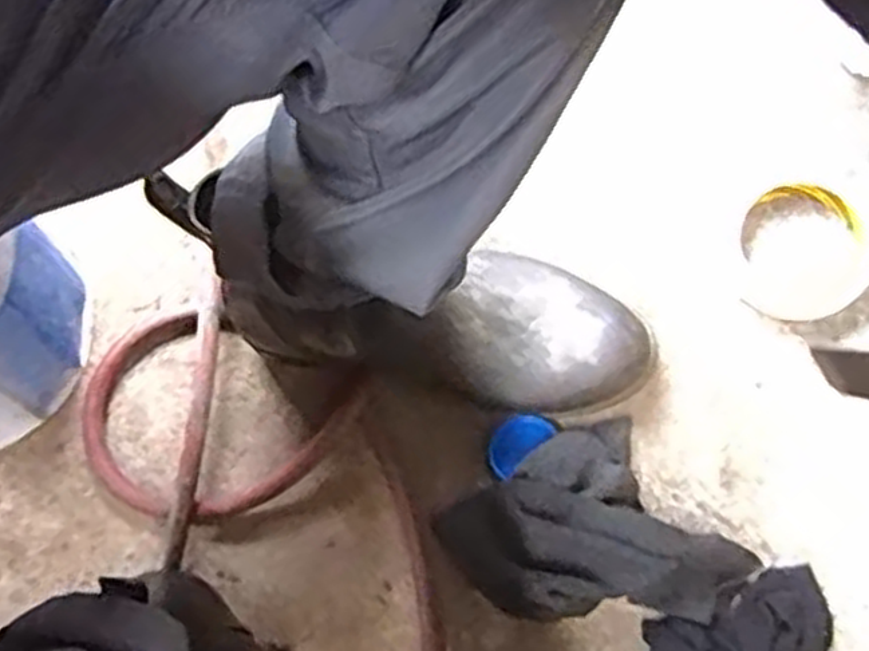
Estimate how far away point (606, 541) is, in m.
0.556
